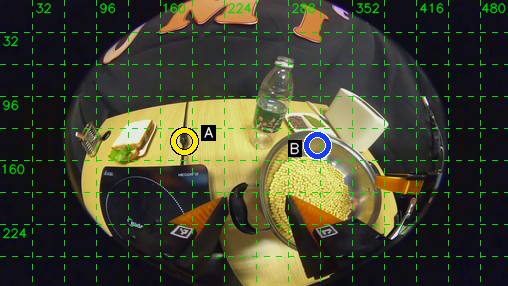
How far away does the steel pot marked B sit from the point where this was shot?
about 26.1 cm
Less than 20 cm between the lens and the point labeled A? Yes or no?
no
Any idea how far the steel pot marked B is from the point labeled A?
about 30.6 cm
